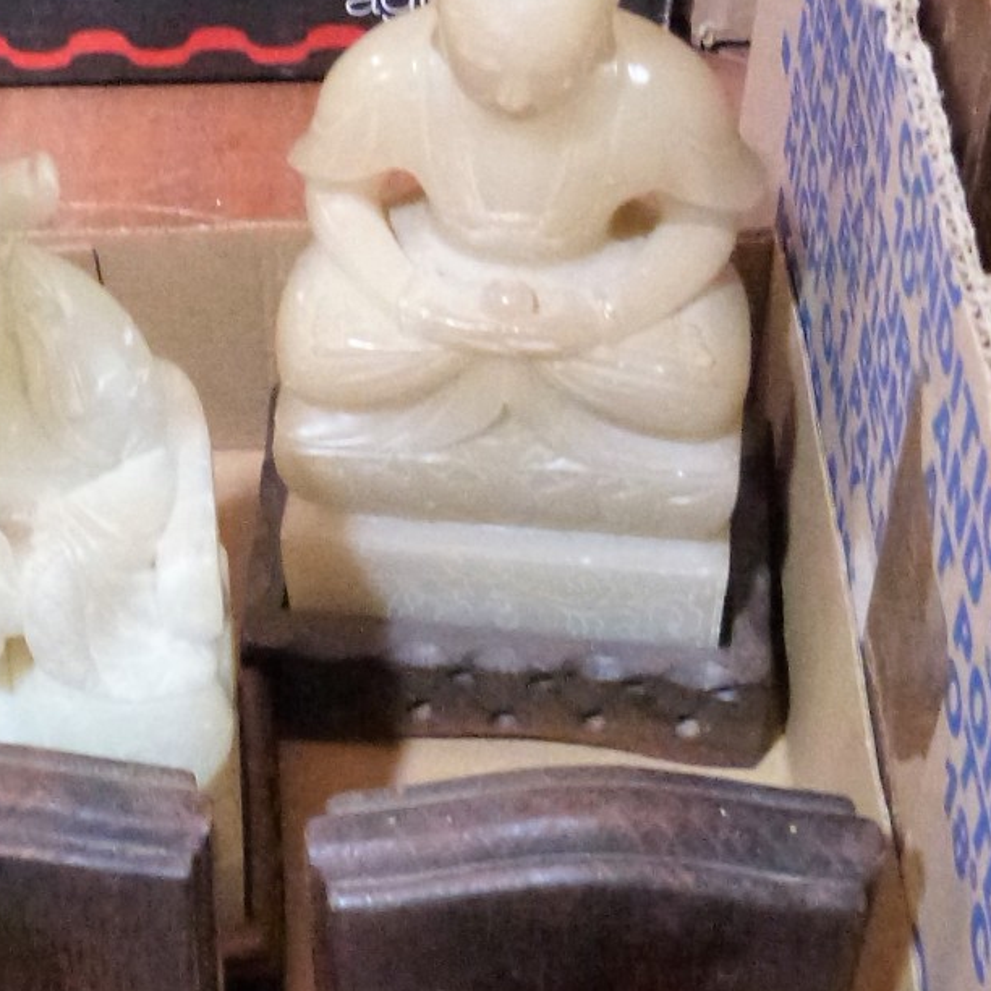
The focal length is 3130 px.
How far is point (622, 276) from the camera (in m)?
0.74
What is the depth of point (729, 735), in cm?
81.4
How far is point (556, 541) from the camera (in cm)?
78.7
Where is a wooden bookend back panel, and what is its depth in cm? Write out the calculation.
Pixel: (575, 944)
Endpoints: (323, 980), (870, 894)
Size in pixels = √((870 - 323)² + (980 - 894)²) = 554 px
Actual size ≈ 11.0 cm
Depth = focal length · actual size / size in pixels = 3130 · 11.0 / 554 = 62.1 cm
